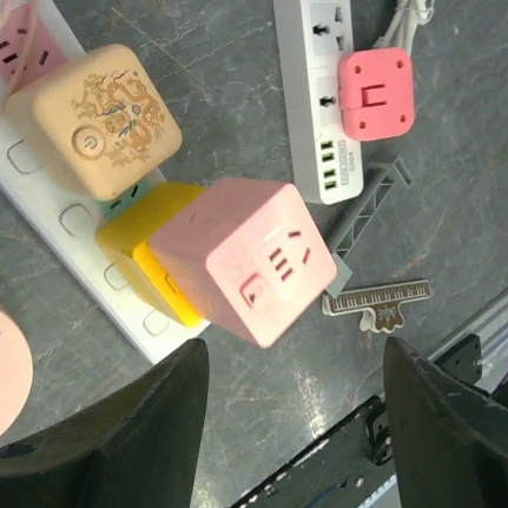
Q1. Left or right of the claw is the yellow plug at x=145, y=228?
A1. Left

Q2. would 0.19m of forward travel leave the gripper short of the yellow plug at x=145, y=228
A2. No

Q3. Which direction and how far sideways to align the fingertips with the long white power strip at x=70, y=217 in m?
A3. 0.128m to the left

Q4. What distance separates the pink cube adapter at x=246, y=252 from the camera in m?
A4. 0.227m

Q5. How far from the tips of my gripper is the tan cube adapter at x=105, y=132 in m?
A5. 0.151m

